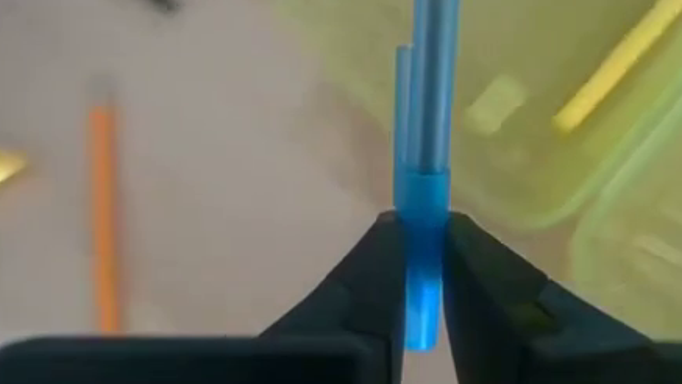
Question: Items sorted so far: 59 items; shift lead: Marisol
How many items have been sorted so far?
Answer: So far, 59 items have been sorted.

Question: distance from camera to the thin blue pen near [426, 67], in mm? Digits only.
Answer: 89

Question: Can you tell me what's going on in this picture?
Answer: A black gripper holds a blue pen above a pale surface, with a blurry orange stick on the left and yellowish-green trays on the right.

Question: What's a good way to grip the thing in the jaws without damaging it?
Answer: Gently but firmly, around its sides.

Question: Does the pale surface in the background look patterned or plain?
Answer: It looks plain, with no clear pattern.

Question: Between the spot at pixel [267, 96] and the spot at pixel [208, 32], what's the distance, in mm? Digits only.
Answer: 43

Question: How far do you reckon the spot at pixel [130, 11] is from the spot at pixel [464, 181], in mm? Digits only.
Answer: 174

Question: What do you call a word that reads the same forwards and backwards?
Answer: A palindrome

Question: Measure how far the thin blue pen near [426, 67] and the spot at pixel [152, 288] are from each other. In mm, please. Digits only.
Answer: 176

